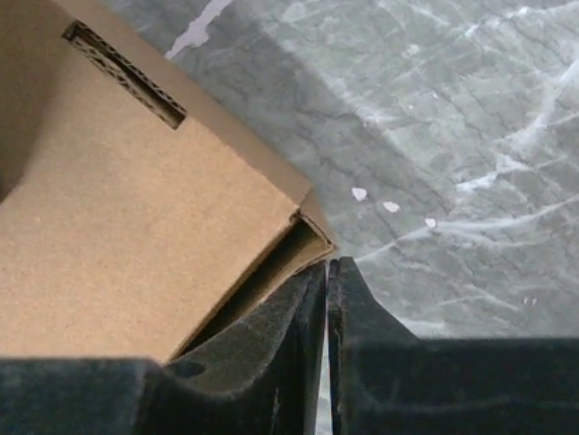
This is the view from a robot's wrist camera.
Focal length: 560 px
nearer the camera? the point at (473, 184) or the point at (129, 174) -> the point at (129, 174)
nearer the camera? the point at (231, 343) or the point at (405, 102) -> the point at (231, 343)
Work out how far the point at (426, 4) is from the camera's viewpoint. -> approx. 16.0 cm
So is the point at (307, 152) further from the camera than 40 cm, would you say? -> no
